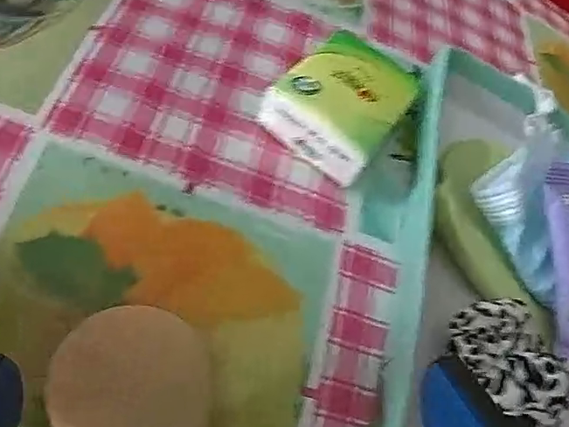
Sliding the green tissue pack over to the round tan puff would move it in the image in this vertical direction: down.
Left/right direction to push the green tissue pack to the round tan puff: left.
